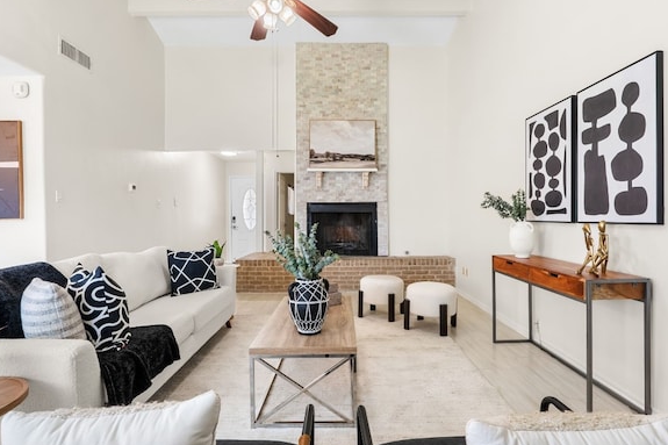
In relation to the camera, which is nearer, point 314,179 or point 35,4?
point 35,4

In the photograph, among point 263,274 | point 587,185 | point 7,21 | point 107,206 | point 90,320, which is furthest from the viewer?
point 263,274

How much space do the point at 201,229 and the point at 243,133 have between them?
222 cm

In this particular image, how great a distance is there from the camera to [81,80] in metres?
4.17

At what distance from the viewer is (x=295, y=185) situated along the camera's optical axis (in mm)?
5906

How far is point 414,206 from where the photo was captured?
5929 millimetres

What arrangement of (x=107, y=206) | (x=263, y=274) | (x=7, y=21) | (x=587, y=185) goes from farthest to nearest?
1. (x=263, y=274)
2. (x=107, y=206)
3. (x=7, y=21)
4. (x=587, y=185)

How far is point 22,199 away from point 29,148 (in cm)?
49

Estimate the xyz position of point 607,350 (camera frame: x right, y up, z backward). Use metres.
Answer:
(1.79, -0.84, -2.42)

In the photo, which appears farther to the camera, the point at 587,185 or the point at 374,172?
the point at 374,172

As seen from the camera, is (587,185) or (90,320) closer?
(90,320)

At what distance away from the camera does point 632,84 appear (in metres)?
2.16

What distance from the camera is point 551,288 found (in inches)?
97.1

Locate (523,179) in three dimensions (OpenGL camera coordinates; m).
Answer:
(1.80, 0.41, -3.53)

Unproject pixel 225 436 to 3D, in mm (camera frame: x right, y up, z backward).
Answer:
(-570, -1129, -1988)

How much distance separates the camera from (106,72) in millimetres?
4608

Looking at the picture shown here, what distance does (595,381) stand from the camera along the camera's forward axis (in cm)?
252

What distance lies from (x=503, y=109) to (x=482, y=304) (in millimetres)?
2252

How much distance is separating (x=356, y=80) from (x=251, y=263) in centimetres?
324

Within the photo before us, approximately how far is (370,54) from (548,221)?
4.03 metres

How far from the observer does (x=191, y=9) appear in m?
4.97

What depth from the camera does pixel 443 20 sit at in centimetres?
539

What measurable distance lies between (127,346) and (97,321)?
0.68 ft
